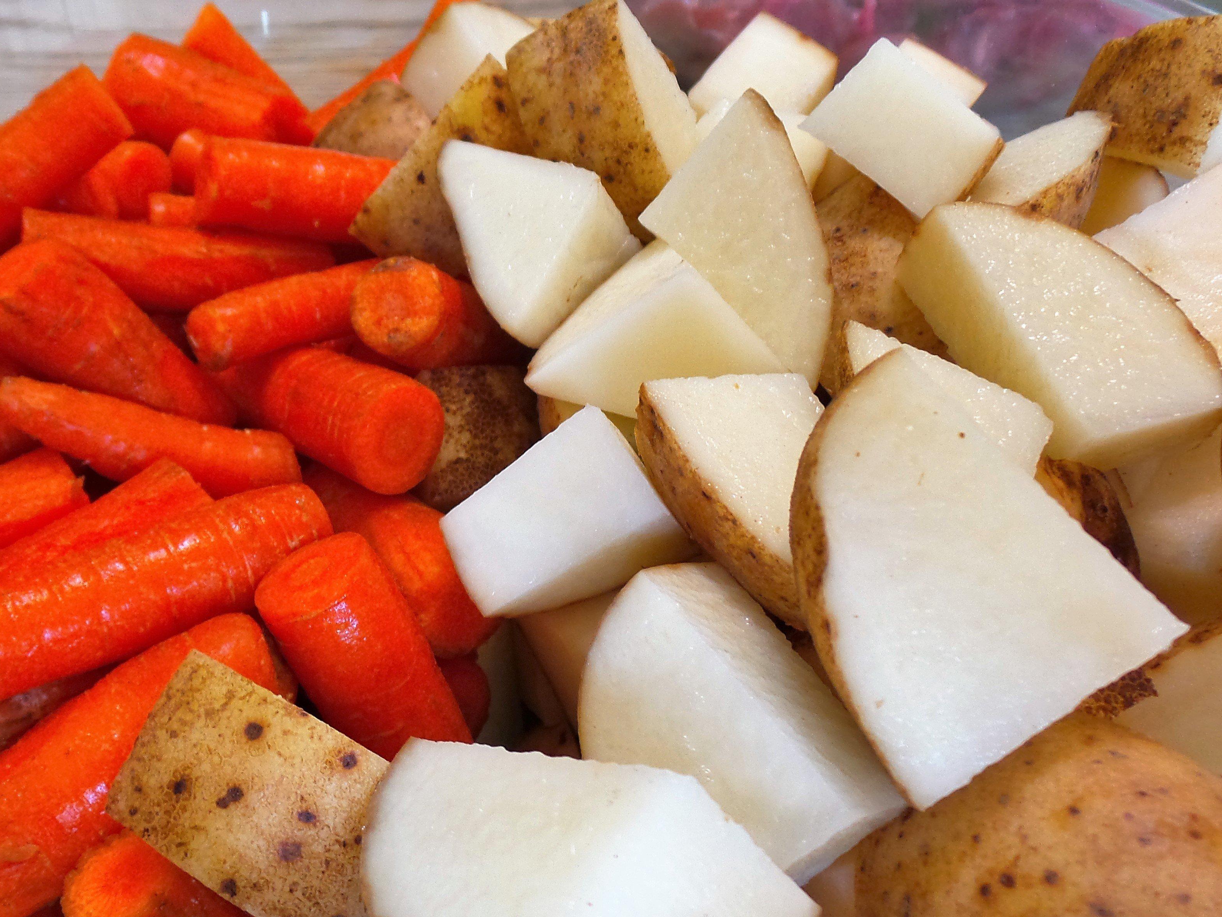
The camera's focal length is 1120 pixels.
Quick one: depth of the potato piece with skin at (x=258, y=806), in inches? 4.9
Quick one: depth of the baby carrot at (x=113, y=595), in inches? 6.0
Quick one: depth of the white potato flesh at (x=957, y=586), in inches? 4.2
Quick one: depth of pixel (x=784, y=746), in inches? 4.6
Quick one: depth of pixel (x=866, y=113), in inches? 6.4
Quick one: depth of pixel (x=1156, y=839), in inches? 4.1
